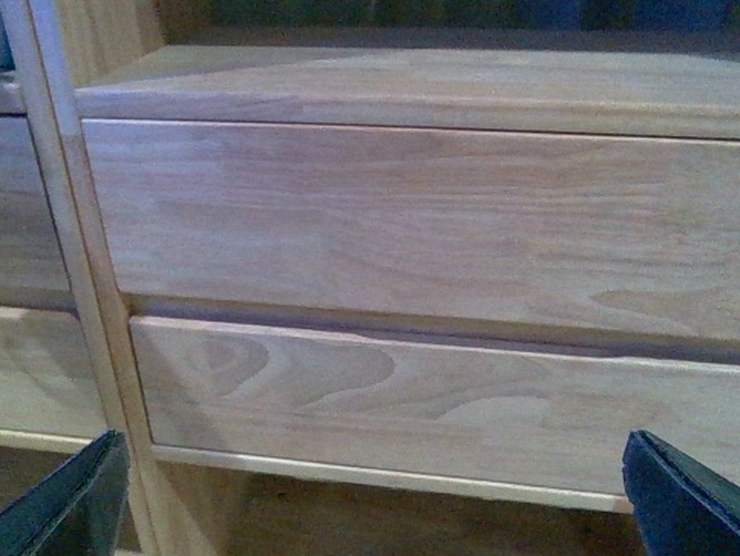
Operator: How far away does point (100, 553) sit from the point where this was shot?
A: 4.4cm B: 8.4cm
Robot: B
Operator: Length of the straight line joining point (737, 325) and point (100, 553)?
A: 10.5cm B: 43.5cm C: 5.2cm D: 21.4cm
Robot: B
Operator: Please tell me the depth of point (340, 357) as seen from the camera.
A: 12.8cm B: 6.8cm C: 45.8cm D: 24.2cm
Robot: C
